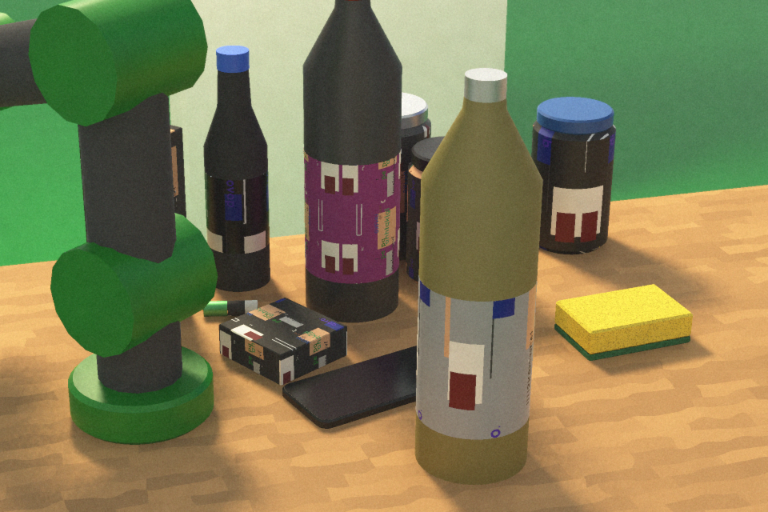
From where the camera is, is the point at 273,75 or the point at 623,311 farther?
the point at 273,75

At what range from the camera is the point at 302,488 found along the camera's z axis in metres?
1.15

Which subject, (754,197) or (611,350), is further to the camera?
(754,197)

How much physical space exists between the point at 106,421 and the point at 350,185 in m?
0.31

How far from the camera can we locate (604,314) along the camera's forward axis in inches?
53.43

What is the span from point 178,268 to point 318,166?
8.48 inches

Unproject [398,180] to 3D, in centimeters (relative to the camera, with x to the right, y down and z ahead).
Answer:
(1.3, -6.8, 137.8)

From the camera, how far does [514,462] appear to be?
116.3cm

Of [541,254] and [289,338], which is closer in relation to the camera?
[289,338]

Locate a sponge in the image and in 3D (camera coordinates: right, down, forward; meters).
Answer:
[622, 322], at (0.211, 0.058, 1.344)

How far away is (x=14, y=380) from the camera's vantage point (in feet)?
4.25

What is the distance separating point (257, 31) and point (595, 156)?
155.6cm

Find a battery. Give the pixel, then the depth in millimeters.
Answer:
(229,308), 1403 millimeters

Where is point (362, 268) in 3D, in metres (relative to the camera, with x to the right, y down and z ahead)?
(-0.020, 0.011, 1.380)

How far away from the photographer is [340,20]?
1312 mm

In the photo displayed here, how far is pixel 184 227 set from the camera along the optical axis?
3.962ft

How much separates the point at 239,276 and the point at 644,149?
2433mm

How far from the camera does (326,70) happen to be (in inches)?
51.66

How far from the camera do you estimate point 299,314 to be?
134.9 centimetres
